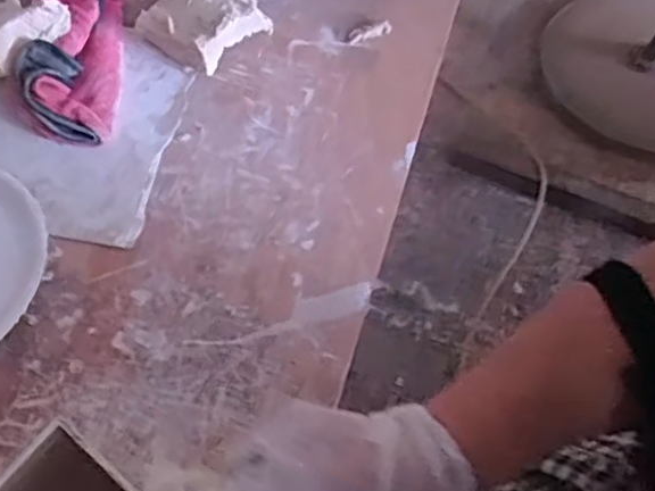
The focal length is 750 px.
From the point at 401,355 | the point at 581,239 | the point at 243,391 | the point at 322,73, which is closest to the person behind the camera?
the point at 243,391

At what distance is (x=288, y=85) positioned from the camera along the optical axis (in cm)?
67.8

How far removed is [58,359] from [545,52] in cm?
135.2

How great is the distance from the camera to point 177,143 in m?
0.64

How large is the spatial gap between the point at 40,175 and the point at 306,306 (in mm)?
249

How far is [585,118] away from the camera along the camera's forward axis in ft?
5.08

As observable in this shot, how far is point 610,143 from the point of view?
1.52 m

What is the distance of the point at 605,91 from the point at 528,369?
4.267 feet

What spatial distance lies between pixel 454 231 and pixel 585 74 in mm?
473

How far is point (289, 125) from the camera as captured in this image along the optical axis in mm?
660

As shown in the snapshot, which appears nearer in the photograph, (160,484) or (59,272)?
(160,484)

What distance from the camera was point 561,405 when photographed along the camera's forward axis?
0.41 metres

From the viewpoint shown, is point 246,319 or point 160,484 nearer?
point 160,484

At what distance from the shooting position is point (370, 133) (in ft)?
2.17

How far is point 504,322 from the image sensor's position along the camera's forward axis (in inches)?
53.37

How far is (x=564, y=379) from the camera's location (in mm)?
406

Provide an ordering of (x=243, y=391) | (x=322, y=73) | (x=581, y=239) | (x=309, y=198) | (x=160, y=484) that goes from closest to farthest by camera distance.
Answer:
(x=160, y=484) < (x=243, y=391) < (x=309, y=198) < (x=322, y=73) < (x=581, y=239)

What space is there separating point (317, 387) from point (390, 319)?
78.8cm

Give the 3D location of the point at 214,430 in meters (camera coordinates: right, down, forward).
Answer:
(-0.080, 0.129, 0.535)

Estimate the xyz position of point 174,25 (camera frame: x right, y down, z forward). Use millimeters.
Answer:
(-137, -198, 647)

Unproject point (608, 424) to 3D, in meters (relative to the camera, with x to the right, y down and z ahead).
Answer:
(0.137, 0.087, 0.409)

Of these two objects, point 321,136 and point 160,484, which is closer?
point 160,484

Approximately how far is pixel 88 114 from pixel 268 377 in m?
0.27
